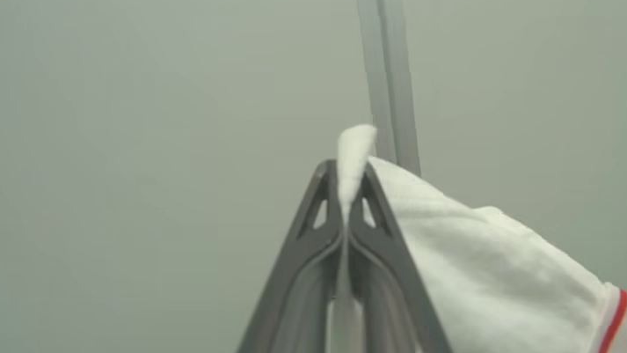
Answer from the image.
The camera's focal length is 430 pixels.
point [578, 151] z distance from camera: 70.9 cm
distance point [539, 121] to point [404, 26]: 27.7 cm
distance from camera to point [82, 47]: 56.4 cm
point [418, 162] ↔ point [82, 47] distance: 49.6 cm
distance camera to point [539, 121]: 69.2 cm
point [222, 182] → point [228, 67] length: 16.1 cm
